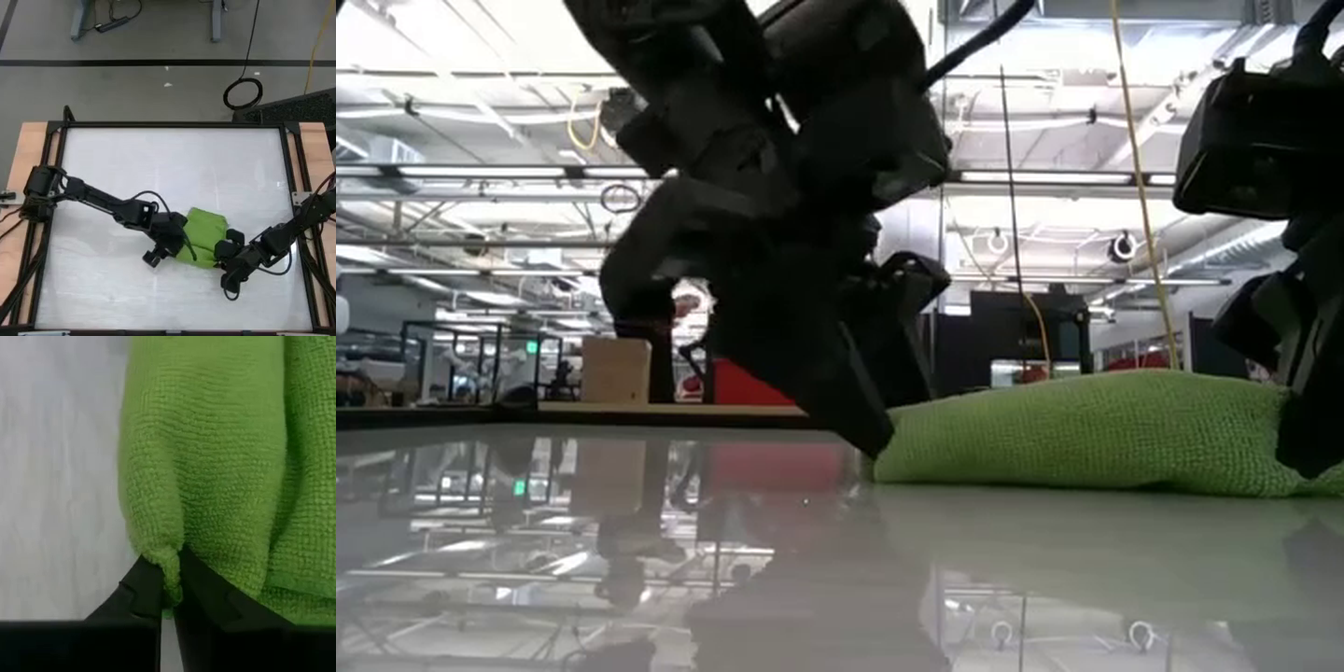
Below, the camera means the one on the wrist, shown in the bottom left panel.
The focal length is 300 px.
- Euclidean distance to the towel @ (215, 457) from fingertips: 3.8 centimeters
